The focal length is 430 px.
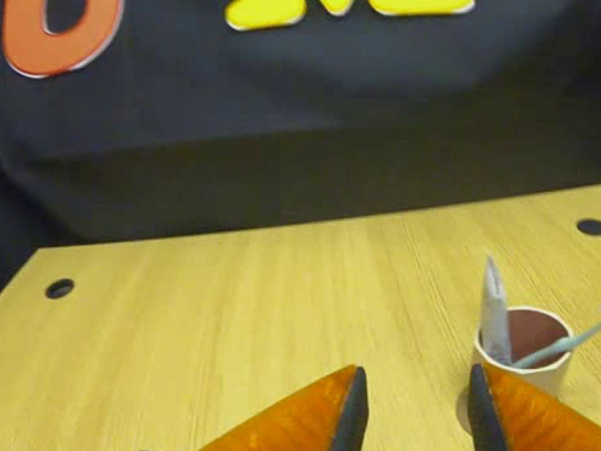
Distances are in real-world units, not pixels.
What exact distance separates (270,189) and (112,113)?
17.8 cm

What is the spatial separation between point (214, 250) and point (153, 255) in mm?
73

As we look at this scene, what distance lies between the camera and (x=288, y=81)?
1.150 feet

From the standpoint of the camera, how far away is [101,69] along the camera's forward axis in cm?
33.3

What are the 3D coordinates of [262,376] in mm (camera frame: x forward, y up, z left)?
(290, -122, 33)

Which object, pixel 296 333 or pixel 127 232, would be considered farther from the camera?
pixel 127 232

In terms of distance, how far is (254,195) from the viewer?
422 millimetres

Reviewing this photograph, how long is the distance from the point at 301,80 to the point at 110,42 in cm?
18.7

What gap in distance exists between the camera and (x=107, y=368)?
312mm

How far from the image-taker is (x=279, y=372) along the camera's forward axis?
0.957 ft

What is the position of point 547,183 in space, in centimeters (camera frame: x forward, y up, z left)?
(42.3, 5.4, -28.1)

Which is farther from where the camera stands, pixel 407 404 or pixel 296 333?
pixel 296 333

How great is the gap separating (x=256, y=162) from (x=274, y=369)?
21.4 cm

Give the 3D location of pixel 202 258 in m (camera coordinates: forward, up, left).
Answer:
(0.427, -0.038, 0.102)

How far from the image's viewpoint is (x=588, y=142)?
390mm

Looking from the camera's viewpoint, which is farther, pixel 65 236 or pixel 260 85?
pixel 65 236

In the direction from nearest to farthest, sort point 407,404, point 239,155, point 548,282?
point 407,404
point 548,282
point 239,155

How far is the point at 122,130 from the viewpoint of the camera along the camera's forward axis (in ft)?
1.190

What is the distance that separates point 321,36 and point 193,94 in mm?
125

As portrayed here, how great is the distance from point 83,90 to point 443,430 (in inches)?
16.50

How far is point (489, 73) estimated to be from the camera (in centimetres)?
34.4

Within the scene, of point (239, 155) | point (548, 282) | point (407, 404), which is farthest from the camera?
point (239, 155)

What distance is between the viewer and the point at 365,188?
0.423m
